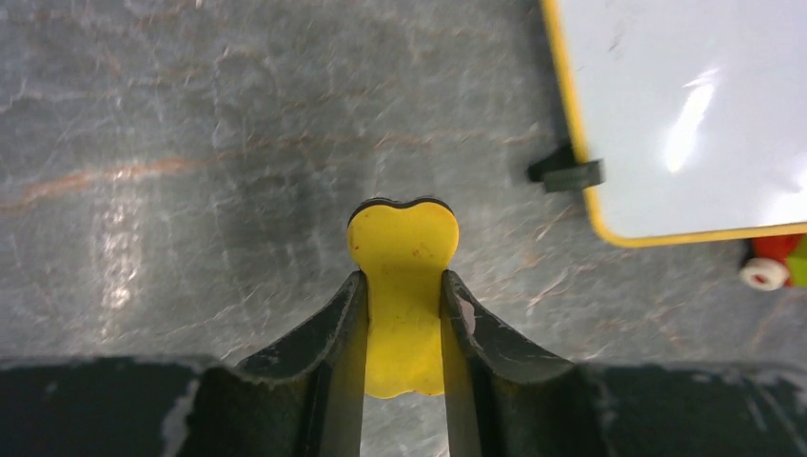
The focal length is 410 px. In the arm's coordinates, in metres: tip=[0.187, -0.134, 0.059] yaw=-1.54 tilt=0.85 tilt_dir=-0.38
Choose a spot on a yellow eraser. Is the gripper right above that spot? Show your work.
Yellow eraser: at (403, 239)
Going straight down, the gripper lands at: (404, 281)
Error right in the image ≈ -0.004 m
Error up in the image ≈ 0.017 m
Image right, in the arm's axes = (cos(yaw), sin(yaw)) = (cos(-1.54), sin(-1.54)) = (0.031, -1.000)
Image up, in the arm's axes = (-sin(yaw), cos(yaw)) = (1.000, 0.031)
Move = error right * image right + error up * image up = -0.004 * (0.031, -1.000) + 0.017 * (1.000, 0.031) = (0.017, 0.005) m
Goal = tip + move = (0.187, -0.134) + (0.017, 0.005) = (0.204, -0.129) m
Distance to move = sqrt(0.017^2 + 0.005^2) = 0.018 m
Lined up (within 0.02 m)? 0.018 < 0.02, so yes
